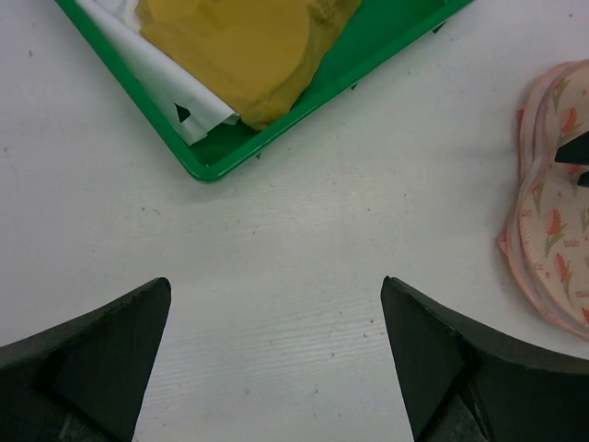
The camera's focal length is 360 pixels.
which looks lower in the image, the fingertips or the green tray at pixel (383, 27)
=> The fingertips.
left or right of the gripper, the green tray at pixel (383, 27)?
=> Right.
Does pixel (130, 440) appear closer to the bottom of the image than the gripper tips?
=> Yes.
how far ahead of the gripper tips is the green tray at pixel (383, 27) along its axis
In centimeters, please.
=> About 33.9 cm.
